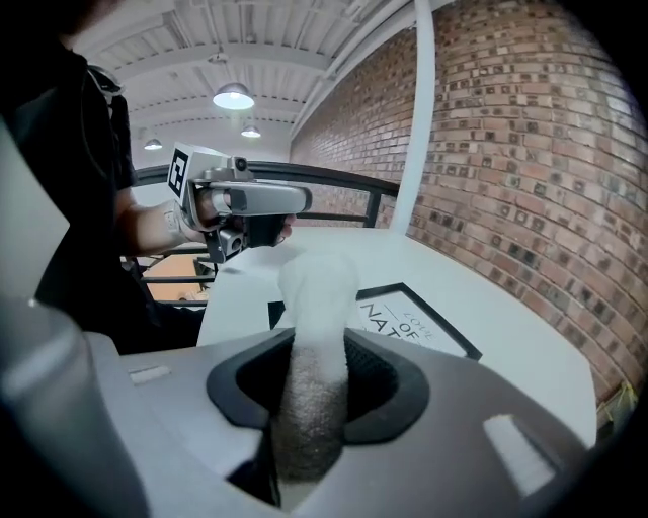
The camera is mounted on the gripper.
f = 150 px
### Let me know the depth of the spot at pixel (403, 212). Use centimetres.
about 66.8 cm

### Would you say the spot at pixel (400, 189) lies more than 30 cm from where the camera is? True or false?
true

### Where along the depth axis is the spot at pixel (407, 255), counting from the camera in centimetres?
about 37.0 cm

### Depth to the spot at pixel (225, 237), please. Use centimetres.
about 16.3 cm

